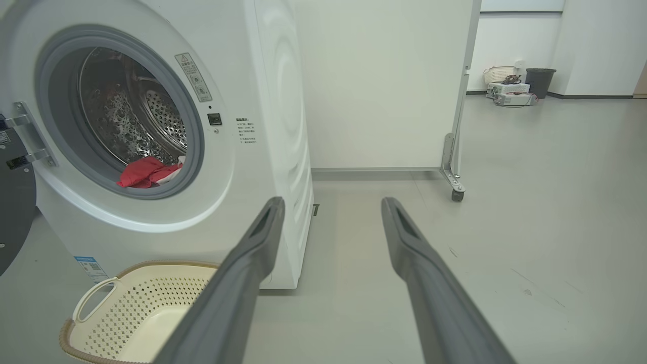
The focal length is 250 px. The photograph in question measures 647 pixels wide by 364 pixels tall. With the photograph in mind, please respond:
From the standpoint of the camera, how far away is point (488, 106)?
2389mm

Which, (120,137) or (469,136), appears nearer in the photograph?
(120,137)

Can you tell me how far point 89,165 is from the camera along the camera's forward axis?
1.650 feet

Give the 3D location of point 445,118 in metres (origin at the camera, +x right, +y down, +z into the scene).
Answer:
(0.480, -0.256, 0.974)

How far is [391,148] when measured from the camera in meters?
1.07

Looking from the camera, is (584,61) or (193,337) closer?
(193,337)

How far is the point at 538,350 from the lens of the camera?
1.619 ft

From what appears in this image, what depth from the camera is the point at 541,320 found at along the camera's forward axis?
0.55m

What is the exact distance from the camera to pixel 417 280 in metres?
0.07

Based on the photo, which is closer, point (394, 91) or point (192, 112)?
point (192, 112)

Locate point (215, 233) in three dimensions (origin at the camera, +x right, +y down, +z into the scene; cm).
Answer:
(-23.8, 11.0, 54.4)

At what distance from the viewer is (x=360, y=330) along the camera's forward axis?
0.56 metres

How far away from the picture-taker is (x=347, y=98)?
3.187ft

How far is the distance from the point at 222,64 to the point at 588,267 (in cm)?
103.8

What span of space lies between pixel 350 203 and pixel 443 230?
35.6 cm

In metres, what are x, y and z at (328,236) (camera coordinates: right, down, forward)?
(0.018, 0.183, 0.850)

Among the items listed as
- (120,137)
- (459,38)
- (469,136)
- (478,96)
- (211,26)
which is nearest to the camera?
(211,26)

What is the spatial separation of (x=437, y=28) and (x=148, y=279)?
44.28 inches

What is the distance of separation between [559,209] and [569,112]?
5.800 ft

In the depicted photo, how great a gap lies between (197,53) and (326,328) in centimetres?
59.8

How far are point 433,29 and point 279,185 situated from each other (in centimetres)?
76.6

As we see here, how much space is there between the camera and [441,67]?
880mm

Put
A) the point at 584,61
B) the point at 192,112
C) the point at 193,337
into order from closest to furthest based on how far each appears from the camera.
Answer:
the point at 193,337, the point at 192,112, the point at 584,61
